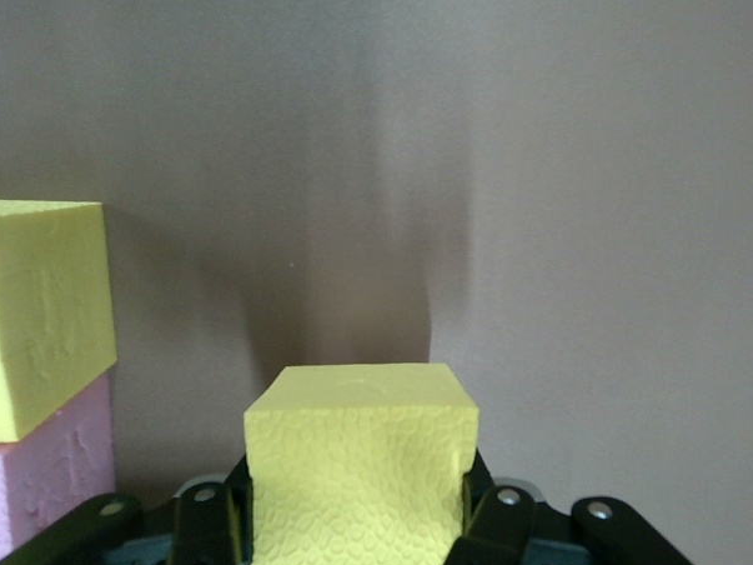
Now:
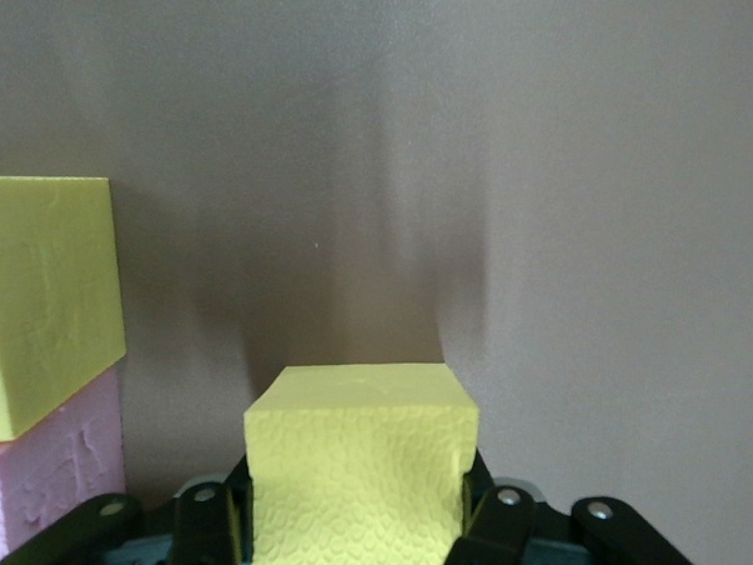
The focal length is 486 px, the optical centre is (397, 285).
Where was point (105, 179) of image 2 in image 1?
[99, 203]
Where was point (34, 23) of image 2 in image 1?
[35, 63]
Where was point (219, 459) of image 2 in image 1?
[204, 456]
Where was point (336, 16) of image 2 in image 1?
[311, 59]
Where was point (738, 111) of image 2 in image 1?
[677, 149]
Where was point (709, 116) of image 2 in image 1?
[651, 153]
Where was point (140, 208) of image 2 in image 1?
[131, 229]
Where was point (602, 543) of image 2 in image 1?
on the gripper
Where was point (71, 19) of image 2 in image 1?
[69, 59]
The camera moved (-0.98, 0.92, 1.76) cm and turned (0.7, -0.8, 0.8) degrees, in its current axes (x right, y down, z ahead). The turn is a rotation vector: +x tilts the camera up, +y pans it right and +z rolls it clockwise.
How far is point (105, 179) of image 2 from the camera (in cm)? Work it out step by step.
In image 1: (99, 203)
Lens distortion: small
Corrected for the turn = (99, 203) rotated by (-0.7, 0.8, -0.8) degrees = (108, 214)
Disparity in y = 214 − 179 = 35 px
Pixels from centre = 214 − 285 = -71 px
Depth = (focal length × move down − pixels from centre × move ahead) / disparity = (486 × 0.92 − (-71) × 1.76) / 35 = (447.12 − (-124.96)) / 35 = 572.08 / 35 = 16.3 cm
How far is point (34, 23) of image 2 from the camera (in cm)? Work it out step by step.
In image 1: (35, 63)
Lens distortion: small
Corrected for the turn = (35, 63) rotated by (-0.7, 0.8, -0.8) degrees = (44, 77)
Disparity in y = 77 − 23 = 54 px
Pixels from centre = 77 − 285 = -208 px
Depth = (focal length × move down − pixels from centre × move ahead) / disparity = (486 × 0.92 − (-208) × 1.76) / 54 = (447.12 − (-366.08)) / 54 = 813.2 / 54 = 15.1 cm
